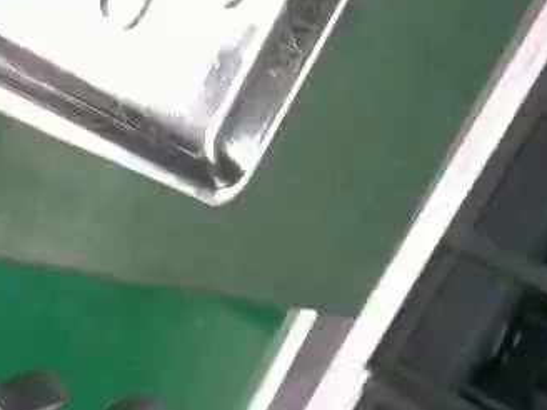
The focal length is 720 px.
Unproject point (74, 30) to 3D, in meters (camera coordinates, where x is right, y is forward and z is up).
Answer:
(-0.064, 0.230, 0.056)

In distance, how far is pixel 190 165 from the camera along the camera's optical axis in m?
0.294

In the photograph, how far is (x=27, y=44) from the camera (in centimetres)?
21.7

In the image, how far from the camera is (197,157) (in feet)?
0.980

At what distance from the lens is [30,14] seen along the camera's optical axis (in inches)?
8.44

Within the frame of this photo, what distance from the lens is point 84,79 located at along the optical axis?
240 millimetres

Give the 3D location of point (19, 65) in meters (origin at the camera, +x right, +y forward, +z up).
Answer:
(-0.079, 0.218, 0.044)

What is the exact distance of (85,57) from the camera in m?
0.238

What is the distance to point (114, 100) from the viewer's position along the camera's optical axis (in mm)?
255

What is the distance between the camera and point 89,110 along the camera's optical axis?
0.805 feet

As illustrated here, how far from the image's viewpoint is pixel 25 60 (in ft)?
0.720

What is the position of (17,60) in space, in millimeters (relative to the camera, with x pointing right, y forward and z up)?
(-79, 217, 45)
